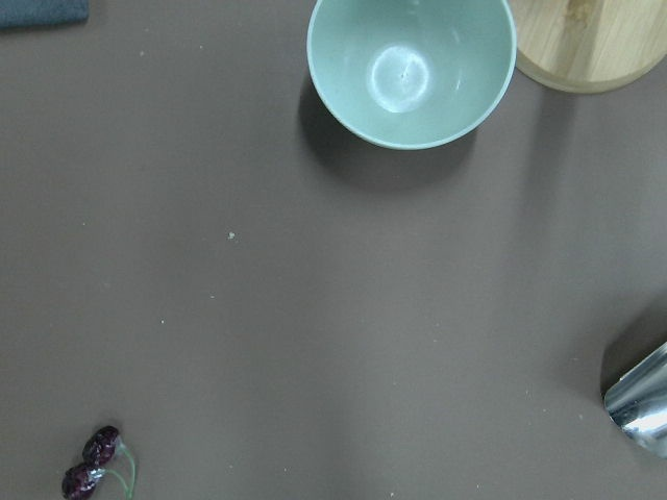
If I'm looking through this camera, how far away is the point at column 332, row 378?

~14.4 inches

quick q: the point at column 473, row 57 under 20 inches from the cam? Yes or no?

Yes

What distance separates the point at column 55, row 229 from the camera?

~14.7 inches

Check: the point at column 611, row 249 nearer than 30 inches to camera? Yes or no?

Yes

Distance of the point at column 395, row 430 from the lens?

~14.3 inches

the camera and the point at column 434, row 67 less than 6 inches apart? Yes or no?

No

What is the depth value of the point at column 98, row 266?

~14.6 inches

